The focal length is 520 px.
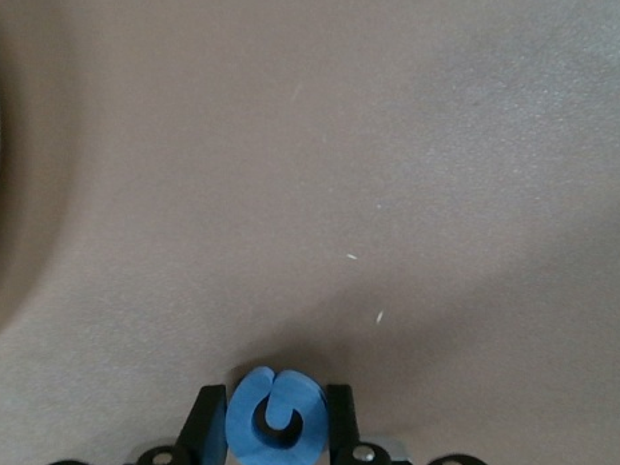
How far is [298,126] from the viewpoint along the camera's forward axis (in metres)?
0.164

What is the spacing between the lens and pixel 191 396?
0.169 metres

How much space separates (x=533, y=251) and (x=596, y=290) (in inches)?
0.83

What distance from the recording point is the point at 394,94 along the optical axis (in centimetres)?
16.0

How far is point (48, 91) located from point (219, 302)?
0.307 feet

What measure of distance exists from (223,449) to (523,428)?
0.090 metres

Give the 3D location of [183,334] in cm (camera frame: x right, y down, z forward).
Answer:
(-4.1, 3.3, 16.9)

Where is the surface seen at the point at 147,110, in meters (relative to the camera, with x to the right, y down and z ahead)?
(-0.054, -0.041, 0.171)

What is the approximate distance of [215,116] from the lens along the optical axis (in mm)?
168

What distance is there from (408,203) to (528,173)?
0.121 feet

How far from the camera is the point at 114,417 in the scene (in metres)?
0.173

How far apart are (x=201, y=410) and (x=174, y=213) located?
6.3 centimetres

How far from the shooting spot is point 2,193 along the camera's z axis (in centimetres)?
17.7

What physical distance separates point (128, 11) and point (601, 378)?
0.190 metres

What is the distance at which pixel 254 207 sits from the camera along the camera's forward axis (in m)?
0.166

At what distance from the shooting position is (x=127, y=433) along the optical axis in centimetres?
17.2

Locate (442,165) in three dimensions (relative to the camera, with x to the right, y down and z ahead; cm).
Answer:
(4.1, -2.1, 15.9)

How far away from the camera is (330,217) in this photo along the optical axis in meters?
0.163
